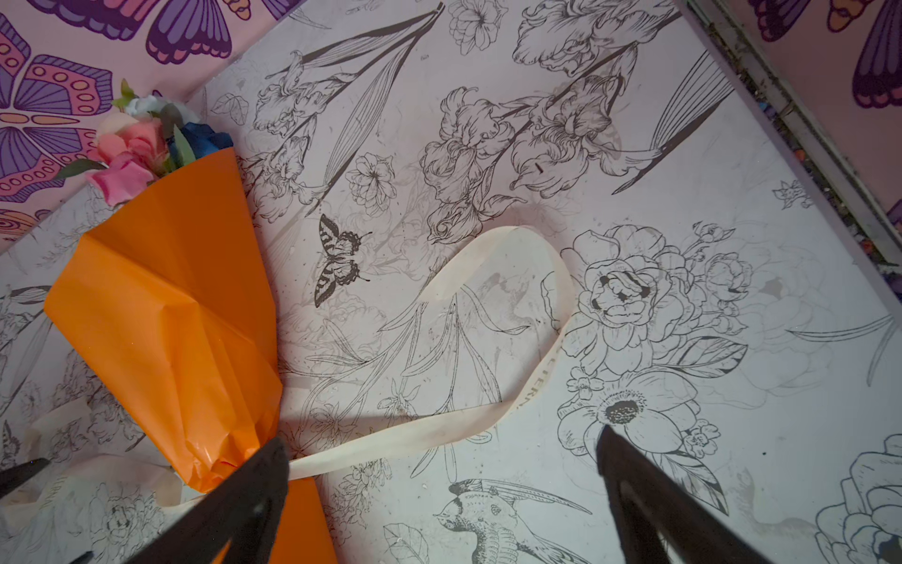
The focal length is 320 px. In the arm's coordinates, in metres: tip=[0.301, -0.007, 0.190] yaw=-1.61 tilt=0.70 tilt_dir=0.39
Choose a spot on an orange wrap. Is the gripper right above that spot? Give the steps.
Orange wrap: pixel (161, 306)
Spot straight below the gripper: (511, 373)
Offset right in the picture ≈ -0.269 m
Offset up in the picture ≈ 0.051 m
Picture right, in the arm's axes = (cos(yaw), sin(yaw)) = (cos(-1.61), sin(-1.61)) = (-0.039, -0.999)
Picture up, in the arm's axes = (-sin(yaw), cos(yaw)) = (0.999, -0.039)
Move = offset right · picture right + offset up · picture up = -0.269 · (-0.039, -0.999) + 0.051 · (0.999, -0.039) = (0.061, 0.267) m
Target = tip + move = (0.301, -0.007) + (0.061, 0.267) = (0.362, 0.260) m
Length of the move = √(0.061² + 0.267²) = 0.274 m
Lined up (within 0.02 m)? 0.274 ≥ 0.02, so no
